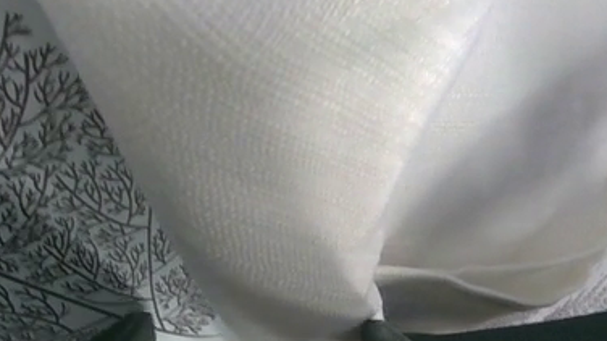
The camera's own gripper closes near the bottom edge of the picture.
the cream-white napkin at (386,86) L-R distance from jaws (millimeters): 20 right
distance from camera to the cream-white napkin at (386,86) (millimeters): 95
